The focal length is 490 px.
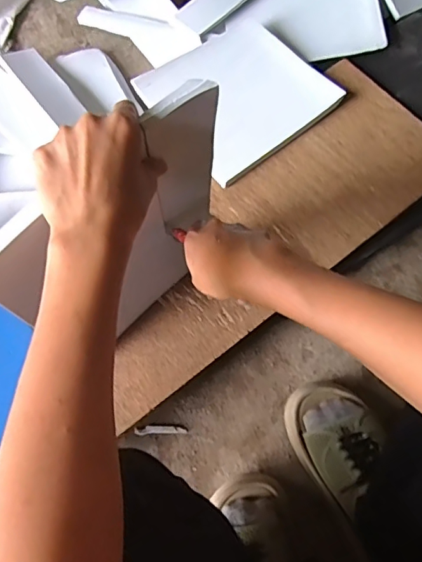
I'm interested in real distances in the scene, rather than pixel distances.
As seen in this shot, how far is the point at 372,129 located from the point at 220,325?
0.34m

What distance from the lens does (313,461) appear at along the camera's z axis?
0.57 m

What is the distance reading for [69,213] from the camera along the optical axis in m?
0.29

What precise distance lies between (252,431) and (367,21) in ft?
1.96

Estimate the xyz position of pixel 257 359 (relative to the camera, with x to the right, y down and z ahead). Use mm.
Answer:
(61, 103, 645)

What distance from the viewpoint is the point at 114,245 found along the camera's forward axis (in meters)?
0.28

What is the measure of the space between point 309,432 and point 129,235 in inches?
15.29

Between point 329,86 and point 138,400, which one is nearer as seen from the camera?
point 138,400

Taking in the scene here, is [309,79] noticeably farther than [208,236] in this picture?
Yes

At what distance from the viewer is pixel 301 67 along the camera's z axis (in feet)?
2.12

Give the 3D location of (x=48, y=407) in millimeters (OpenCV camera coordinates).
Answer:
(-77, 60, 233)

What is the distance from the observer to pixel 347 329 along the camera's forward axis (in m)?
0.28

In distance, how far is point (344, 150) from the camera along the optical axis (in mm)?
643

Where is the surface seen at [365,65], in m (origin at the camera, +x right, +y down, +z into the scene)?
(0.220, -0.306, 0.689)

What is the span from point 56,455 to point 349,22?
721 mm

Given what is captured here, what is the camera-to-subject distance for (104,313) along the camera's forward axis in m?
0.27

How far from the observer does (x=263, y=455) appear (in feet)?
2.01

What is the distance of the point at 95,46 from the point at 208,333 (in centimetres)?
53.4

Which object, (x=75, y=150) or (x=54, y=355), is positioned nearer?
(x=54, y=355)

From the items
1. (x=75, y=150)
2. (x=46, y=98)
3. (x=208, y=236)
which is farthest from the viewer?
(x=46, y=98)

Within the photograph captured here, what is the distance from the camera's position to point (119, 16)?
77.8 centimetres

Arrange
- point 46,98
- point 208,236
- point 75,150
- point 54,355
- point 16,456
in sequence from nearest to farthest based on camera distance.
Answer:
point 16,456 → point 54,355 → point 75,150 → point 208,236 → point 46,98

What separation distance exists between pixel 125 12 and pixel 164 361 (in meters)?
0.57
